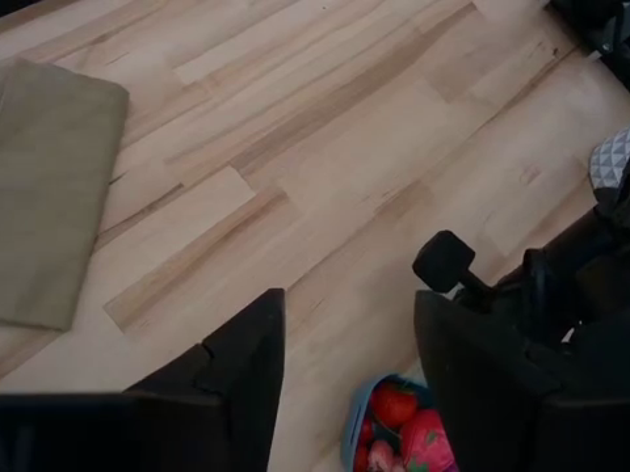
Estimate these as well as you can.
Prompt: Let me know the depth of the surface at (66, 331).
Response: From the viewpoint of this photo, the surface at (66, 331) is 35.8 cm away.

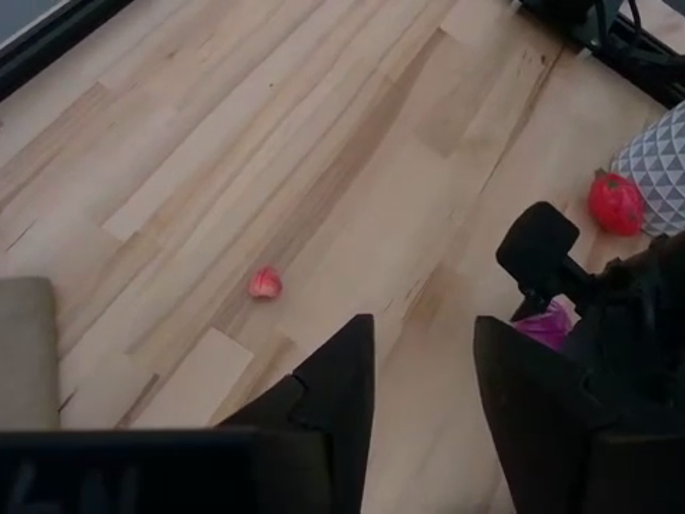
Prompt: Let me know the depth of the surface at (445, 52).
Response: From the viewpoint of this photo, the surface at (445, 52) is 52.8 cm away.

